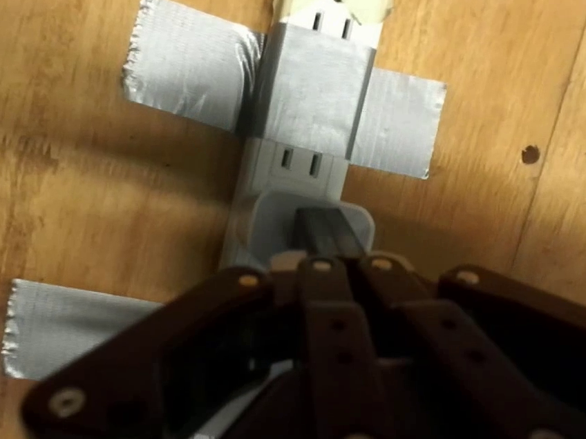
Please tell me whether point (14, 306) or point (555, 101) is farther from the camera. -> point (555, 101)
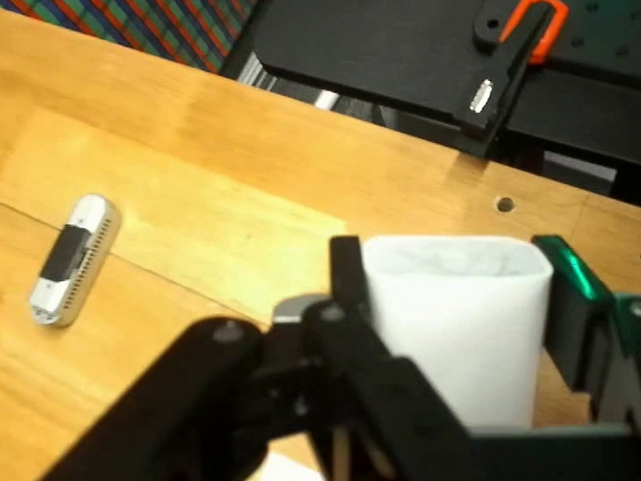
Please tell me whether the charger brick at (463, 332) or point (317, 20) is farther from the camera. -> point (317, 20)
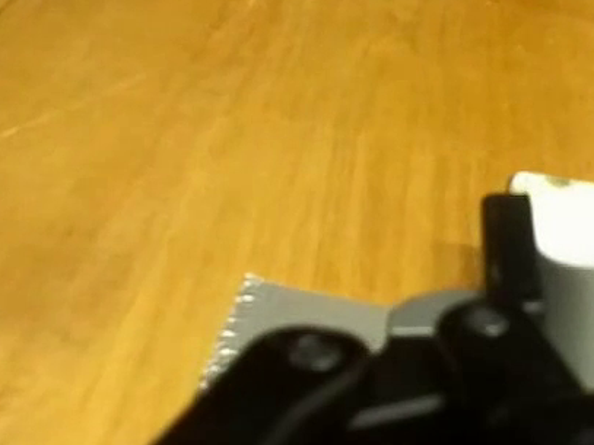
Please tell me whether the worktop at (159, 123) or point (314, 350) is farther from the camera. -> worktop at (159, 123)
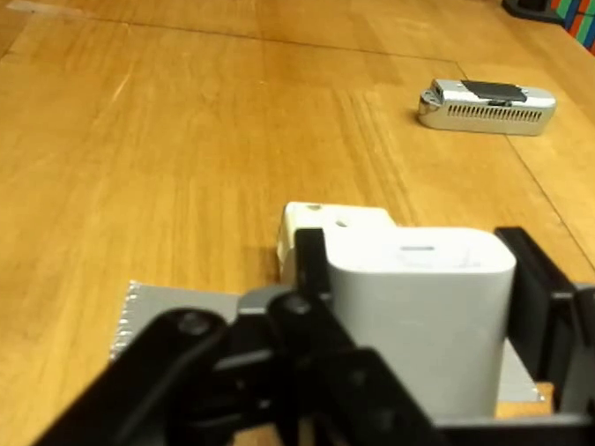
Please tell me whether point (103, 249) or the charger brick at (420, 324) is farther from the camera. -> point (103, 249)
